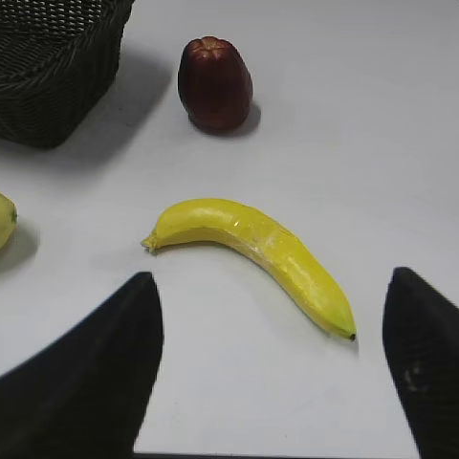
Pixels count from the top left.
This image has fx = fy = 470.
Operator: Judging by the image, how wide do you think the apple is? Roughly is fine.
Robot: 7 cm
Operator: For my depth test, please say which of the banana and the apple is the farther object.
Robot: The apple
